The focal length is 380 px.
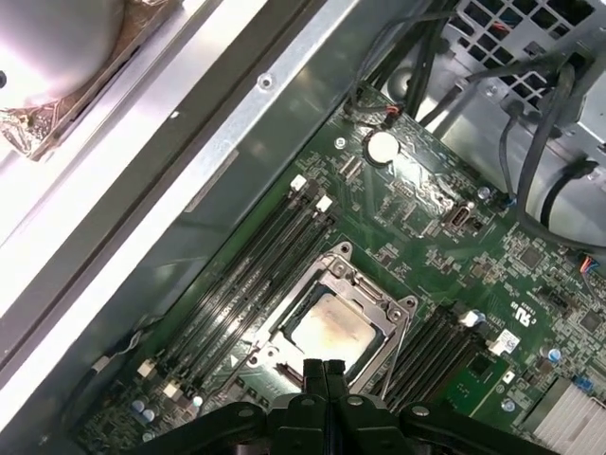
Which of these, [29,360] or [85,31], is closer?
[29,360]

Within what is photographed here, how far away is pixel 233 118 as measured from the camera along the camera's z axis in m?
0.10

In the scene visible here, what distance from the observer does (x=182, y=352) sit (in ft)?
0.79

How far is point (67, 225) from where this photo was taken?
10.61 inches

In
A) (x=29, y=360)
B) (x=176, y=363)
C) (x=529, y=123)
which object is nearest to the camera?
(x=29, y=360)

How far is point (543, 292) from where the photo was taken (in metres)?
0.25

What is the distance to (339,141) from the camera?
247 millimetres

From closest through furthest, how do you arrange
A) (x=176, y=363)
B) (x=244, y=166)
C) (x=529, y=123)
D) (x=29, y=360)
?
(x=29, y=360) → (x=244, y=166) → (x=176, y=363) → (x=529, y=123)

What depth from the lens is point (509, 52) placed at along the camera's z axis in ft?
0.76

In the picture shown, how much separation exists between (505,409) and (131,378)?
0.25 m

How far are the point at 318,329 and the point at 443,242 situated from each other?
10.0 centimetres

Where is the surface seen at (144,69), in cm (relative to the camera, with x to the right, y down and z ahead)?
(-11.5, -11.9, 27.3)

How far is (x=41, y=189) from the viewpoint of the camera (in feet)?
0.88

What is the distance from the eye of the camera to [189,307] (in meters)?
0.24

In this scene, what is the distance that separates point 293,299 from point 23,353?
0.16 meters

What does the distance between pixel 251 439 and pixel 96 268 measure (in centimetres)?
6.3

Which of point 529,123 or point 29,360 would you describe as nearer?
point 29,360

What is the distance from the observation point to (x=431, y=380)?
24.1 centimetres

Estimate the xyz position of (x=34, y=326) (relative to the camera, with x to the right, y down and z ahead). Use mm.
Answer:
(-69, 25, 97)

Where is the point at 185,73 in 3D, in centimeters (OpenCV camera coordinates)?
(-8.5, -11.6, 27.4)

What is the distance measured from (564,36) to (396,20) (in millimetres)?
89

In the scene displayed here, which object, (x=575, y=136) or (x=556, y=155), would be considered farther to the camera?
(x=556, y=155)

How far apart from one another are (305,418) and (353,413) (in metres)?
0.01
